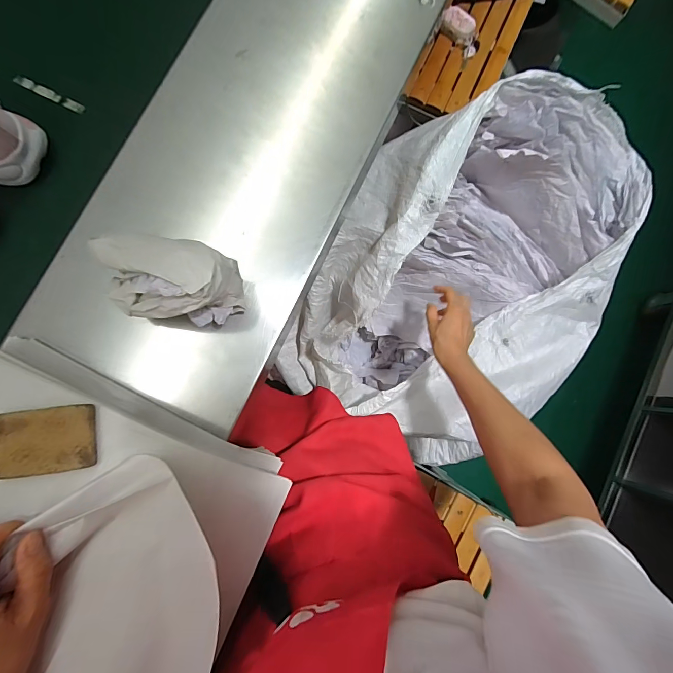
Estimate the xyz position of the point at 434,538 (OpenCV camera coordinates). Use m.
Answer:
(0.108, 0.221, 0.395)

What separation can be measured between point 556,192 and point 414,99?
30.8 centimetres

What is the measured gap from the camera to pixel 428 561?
0.36m

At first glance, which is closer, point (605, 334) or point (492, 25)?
point (492, 25)

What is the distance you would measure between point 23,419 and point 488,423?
1.485 feet

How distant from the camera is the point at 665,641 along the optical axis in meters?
0.16

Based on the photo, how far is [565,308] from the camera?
0.66 meters

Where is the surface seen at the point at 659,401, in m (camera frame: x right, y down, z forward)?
(0.934, 0.188, 1.036)

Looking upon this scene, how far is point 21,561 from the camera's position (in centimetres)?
25.6

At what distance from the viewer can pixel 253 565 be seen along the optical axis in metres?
0.32

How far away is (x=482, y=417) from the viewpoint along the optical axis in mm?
442

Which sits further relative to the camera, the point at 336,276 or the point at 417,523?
the point at 336,276

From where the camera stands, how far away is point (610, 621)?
0.571 ft

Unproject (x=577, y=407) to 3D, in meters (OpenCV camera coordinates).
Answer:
(0.808, 0.237, 1.202)

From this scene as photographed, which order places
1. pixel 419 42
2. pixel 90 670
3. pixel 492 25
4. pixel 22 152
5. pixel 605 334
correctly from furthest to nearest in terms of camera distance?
pixel 605 334 > pixel 492 25 > pixel 419 42 > pixel 22 152 > pixel 90 670

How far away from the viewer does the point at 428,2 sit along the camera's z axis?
1.402 feet

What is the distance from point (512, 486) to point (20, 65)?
1.27m

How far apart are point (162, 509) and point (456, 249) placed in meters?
0.56

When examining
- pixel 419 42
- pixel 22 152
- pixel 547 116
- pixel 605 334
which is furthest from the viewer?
pixel 605 334

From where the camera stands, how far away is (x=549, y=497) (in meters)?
0.32

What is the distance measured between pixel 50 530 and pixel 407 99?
2.594 ft

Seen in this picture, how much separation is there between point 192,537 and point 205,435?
8.3cm

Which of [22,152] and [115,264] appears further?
[22,152]
